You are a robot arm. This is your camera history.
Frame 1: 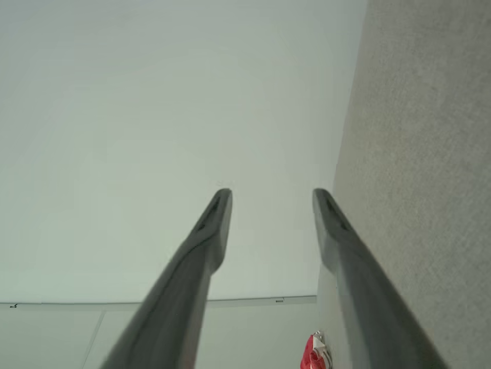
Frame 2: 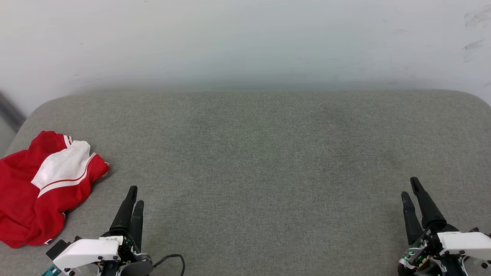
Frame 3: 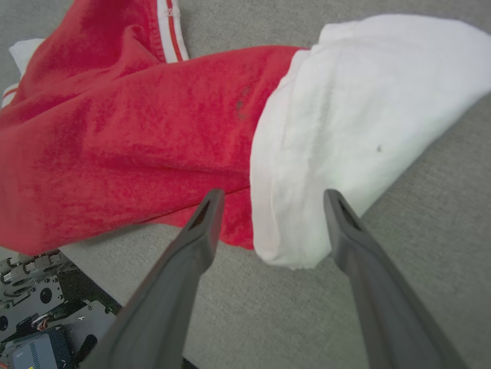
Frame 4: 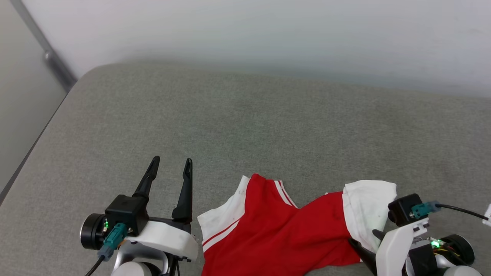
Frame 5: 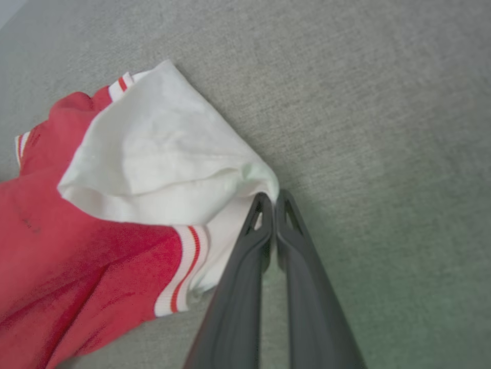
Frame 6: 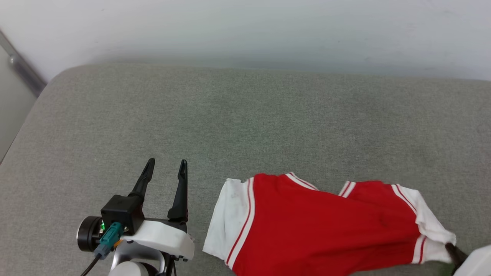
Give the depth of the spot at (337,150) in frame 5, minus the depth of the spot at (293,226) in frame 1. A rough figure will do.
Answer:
-745 mm
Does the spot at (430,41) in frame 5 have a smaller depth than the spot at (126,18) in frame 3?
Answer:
yep
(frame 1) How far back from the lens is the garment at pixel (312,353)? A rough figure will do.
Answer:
516 mm
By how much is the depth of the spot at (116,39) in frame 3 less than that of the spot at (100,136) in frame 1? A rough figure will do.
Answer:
501 mm
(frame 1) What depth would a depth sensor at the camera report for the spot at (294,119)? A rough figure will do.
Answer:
616 mm
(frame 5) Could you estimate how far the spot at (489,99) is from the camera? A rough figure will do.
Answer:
83 mm
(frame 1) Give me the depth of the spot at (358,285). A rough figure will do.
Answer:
65 mm
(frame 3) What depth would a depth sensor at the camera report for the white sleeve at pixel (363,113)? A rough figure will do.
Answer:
97 mm
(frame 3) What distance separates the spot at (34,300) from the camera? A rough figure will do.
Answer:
420 mm
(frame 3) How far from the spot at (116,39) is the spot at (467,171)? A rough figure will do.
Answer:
240 mm
